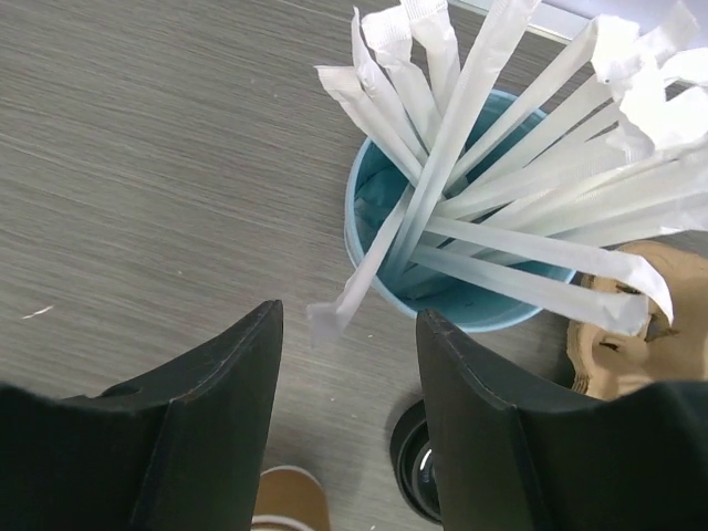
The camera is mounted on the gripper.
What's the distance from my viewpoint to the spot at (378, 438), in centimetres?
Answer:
34
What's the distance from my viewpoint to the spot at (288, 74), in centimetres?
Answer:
33
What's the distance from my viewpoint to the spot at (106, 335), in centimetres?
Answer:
33
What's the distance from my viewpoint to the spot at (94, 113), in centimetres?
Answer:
33
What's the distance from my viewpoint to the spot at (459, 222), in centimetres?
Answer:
21
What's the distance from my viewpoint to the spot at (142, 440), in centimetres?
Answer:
5
